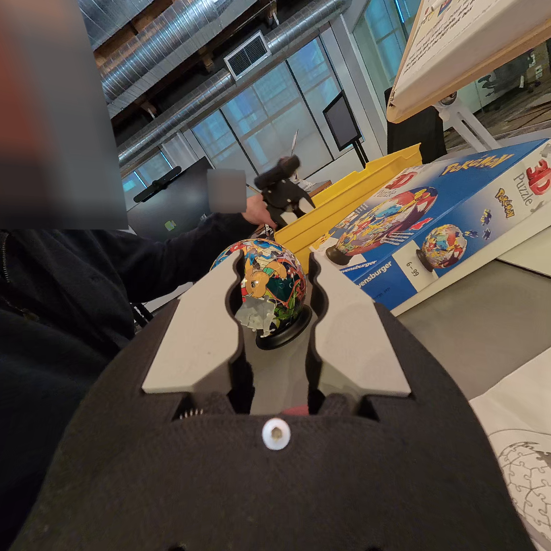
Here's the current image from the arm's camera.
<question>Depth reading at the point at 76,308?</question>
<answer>297 millimetres.</answer>
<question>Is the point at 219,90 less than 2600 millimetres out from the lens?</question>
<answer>Nope.</answer>
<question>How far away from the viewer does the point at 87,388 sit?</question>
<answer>278 millimetres.</answer>
